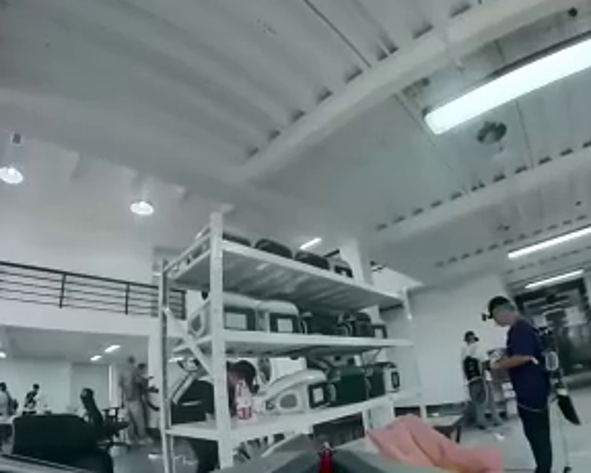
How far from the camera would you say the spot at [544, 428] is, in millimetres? The depth is 1704 millimetres.
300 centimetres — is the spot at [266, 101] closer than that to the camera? Yes.
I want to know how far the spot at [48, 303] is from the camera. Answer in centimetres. I'd estimate 584.7 centimetres.
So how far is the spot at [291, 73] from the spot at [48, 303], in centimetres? It comes to 706.9 centimetres.
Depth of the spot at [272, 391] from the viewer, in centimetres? About 171.9 centimetres.
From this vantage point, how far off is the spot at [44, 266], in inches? Close to 232.2 inches.
